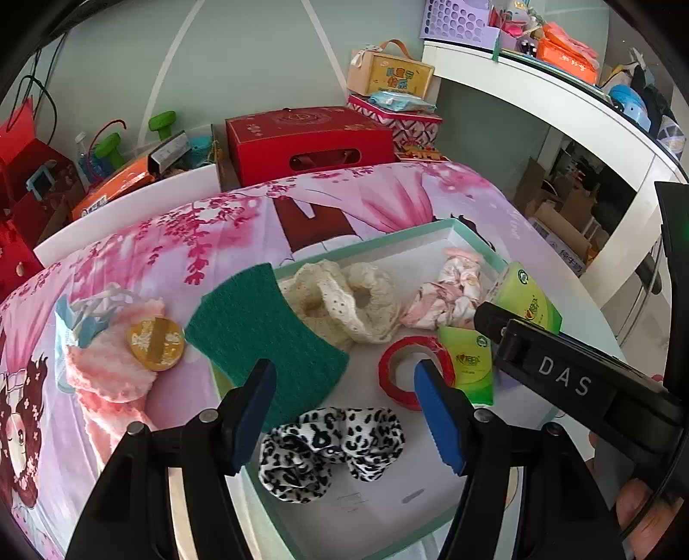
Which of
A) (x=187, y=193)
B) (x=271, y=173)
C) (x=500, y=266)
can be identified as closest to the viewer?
(x=500, y=266)

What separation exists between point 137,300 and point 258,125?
43.6 centimetres

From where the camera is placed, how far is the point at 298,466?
0.121 m

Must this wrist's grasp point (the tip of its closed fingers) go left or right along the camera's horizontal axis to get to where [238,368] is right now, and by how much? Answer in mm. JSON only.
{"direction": "left", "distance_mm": 64}

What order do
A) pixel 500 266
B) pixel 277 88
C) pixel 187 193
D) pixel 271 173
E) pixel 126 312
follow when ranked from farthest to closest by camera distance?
1. pixel 277 88
2. pixel 271 173
3. pixel 187 193
4. pixel 500 266
5. pixel 126 312

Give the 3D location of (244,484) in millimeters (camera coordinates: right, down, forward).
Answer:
(-69, 131, 141)

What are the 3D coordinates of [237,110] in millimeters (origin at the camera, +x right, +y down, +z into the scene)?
(-270, -473, 513)

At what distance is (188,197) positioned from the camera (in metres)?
0.348

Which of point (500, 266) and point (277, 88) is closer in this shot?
point (500, 266)

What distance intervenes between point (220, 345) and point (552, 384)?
17.0 centimetres

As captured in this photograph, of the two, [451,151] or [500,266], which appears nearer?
[500,266]

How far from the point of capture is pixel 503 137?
96.5 centimetres

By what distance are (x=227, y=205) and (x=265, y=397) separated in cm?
31.2

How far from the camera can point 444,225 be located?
0.959 feet

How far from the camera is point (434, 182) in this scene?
40.6 centimetres

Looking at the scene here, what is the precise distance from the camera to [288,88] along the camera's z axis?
524mm

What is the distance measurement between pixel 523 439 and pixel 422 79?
0.816 metres

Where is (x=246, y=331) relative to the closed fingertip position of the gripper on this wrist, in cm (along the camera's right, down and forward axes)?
(-6.0, -1.3, 2.4)

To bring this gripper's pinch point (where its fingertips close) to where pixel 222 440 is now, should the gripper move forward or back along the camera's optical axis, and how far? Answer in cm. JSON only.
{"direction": "back", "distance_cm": 6.5}

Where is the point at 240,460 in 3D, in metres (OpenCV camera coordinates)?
(-0.031, 0.050, 0.066)

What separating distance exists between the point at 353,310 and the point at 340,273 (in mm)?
37

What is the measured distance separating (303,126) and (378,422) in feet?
1.752

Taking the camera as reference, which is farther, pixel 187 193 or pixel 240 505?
pixel 187 193

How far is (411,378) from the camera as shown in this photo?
0.197 metres

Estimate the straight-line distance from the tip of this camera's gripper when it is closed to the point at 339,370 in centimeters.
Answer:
3.1

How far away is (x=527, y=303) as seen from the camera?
0.474ft

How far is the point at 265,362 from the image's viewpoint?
10.8 cm
